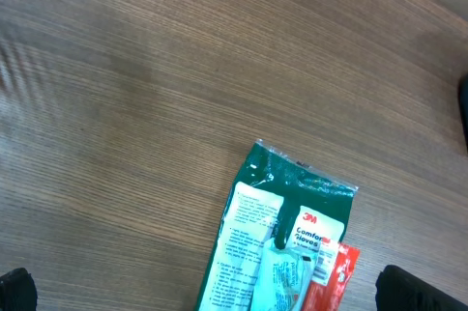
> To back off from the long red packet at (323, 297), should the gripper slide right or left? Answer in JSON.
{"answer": "left"}
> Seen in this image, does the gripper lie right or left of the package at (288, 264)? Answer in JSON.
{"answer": "left"}
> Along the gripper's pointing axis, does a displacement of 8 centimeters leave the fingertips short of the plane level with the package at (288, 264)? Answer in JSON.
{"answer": true}
